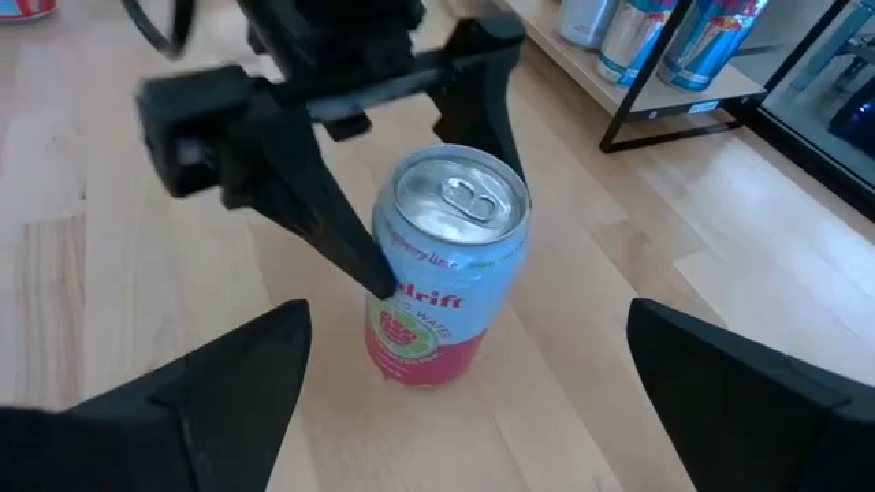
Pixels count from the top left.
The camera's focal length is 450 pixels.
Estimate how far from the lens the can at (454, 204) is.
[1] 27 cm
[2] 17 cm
2
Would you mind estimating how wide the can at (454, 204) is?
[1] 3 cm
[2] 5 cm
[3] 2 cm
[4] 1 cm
2
